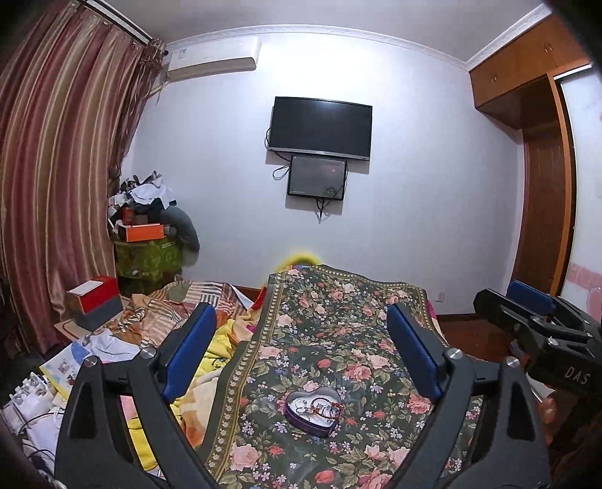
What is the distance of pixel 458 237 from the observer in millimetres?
1637

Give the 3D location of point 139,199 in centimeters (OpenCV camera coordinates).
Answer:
(-111.9, -29.4, 129.2)

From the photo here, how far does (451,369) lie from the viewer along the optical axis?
61mm

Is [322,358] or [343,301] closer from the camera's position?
[322,358]

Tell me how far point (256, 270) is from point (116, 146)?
5.311 feet

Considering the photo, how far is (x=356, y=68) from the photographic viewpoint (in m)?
1.433

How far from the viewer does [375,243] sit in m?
1.684

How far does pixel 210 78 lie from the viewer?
4.913 feet

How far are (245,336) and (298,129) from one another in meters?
1.373

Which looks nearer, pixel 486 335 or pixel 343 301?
pixel 343 301

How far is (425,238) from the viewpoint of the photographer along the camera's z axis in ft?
5.431

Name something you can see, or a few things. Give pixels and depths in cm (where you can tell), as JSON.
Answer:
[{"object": "yellow blanket", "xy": [211, 361], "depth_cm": 49.8}, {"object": "TV", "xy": [320, 128], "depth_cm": 148.0}, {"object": "floral bedspread", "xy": [339, 331]}, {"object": "red-and-grey box", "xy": [94, 303]}, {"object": "wooden wardrobe", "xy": [542, 226]}, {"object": "purple heart-shaped tin", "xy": [313, 412], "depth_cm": 31.0}]

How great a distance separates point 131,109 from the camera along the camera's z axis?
134.4 cm

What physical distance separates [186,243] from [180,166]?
25.22 inches

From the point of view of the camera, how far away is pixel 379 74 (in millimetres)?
1431

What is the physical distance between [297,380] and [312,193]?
130.8cm

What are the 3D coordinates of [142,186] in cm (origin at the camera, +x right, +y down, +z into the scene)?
(-115.4, -41.0, 135.3)

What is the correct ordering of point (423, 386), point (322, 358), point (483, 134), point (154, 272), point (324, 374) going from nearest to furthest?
point (423, 386)
point (324, 374)
point (322, 358)
point (154, 272)
point (483, 134)
